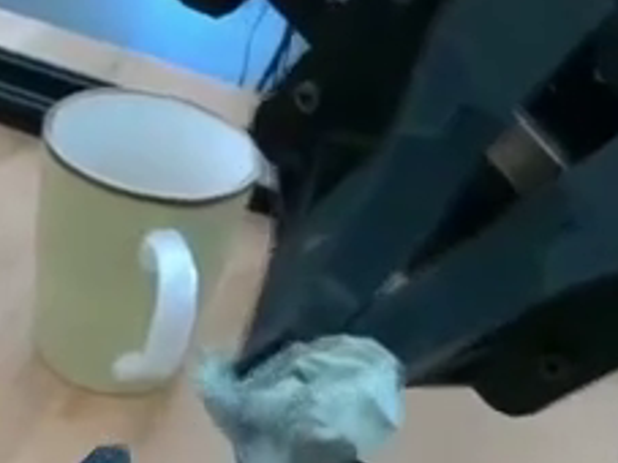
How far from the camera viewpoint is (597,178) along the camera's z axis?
0.14m

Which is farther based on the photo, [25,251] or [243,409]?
[25,251]

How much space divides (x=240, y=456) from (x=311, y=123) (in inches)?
2.98

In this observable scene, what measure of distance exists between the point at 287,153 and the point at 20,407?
0.27 metres

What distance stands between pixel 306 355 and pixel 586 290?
1.92 inches

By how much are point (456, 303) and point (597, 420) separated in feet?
1.41

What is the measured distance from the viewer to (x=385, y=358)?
101 millimetres

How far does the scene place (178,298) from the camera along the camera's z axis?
0.34 metres

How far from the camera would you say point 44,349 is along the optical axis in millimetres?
410

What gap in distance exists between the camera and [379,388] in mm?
96

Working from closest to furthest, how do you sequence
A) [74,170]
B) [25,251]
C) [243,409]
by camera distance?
[243,409]
[74,170]
[25,251]

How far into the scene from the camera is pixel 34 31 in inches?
27.79

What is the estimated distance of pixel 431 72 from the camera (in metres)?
0.13

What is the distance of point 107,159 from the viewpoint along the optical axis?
13.79 inches

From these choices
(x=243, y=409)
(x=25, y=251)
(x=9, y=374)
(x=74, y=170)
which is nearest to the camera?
(x=243, y=409)

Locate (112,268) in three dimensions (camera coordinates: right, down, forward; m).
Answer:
(-0.081, 0.015, 0.357)

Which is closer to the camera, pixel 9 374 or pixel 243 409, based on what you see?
pixel 243 409

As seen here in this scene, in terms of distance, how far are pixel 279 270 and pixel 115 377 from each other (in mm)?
297

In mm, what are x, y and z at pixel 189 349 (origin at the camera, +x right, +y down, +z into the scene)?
(-63, 61, 451)

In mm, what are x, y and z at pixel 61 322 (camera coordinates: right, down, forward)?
(-113, 41, 389)

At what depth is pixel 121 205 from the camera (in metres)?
0.34

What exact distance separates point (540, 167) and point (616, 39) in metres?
0.02
